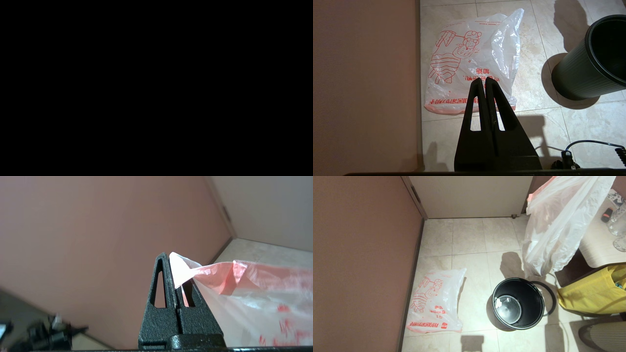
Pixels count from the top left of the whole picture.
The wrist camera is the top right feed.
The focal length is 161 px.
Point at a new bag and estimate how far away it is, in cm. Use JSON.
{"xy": [471, 61], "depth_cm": 61.4}
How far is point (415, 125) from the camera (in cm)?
64.7
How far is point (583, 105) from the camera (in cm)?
72.2
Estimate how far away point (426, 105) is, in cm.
70.3
